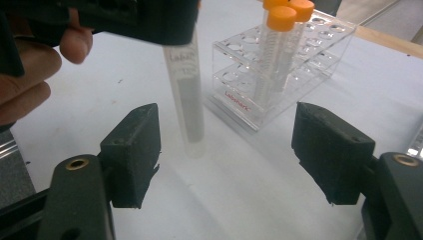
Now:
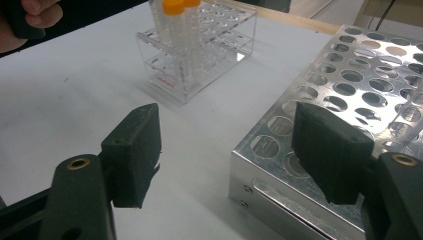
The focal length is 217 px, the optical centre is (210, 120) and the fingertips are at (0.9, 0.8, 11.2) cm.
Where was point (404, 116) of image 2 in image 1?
out of view
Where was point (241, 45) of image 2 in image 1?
[327, 67]
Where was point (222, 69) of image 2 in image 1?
[302, 93]
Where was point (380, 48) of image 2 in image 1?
out of view
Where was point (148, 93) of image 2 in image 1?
[212, 111]
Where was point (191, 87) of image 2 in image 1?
[267, 113]
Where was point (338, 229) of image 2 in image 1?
out of view
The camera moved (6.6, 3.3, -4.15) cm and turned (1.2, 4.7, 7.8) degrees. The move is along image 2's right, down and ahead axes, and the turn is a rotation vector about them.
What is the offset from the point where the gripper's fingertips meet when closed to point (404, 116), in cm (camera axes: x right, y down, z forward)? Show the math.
In image 1: out of view, so can't triangulate
Depth by eye ≈ 16.0 cm
Right of the camera = (x - centre x) × depth / focal length = (404 - 210) × 16.0 / 217 = 14.3 cm
Down from the camera = (y - centre y) × depth / focal length = (116 - 120) × 16.0 / 217 = -0.3 cm
Offset = (right, down, depth) - fingertips = (14.3, -0.3, 16.0) - (0.9, 0.8, 11.2) = (13.4, -1.1, 4.8) cm
Is that point where the fingertips would close? no
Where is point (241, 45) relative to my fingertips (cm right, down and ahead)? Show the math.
In image 1: (327, 67)
Lens distortion: small
Without the rotation = (327, 67) rotated by (-1.2, -4.7, -7.8) degrees = (297, 60)
Shift in x = 297 - 241 = 56 px
Pixels from centre = 297 - 210 = 87 px
Depth = (focal length × move right - pixels from centre × move ahead) / shift = (217 × 6.6 - 87 × (-4.15)) / 56 = (1432.2 - (-361.05)) / 56 = 1793.25 / 56 = 32.0 cm
Right of the camera = (x - centre x) × depth / focal length = (241 - 210) × 32.0 / 217 = 4.6 cm
Down from the camera = (y - centre y) × depth / focal length = (45 - 120) × 32.0 / 217 = -11.1 cm
Offset = (right, down, depth) - fingertips = (4.6, -11.1, 32.0) - (0.9, 0.8, 11.2) = (3.7, -11.9, 20.8) cm
Is that point where the fingertips would close? no
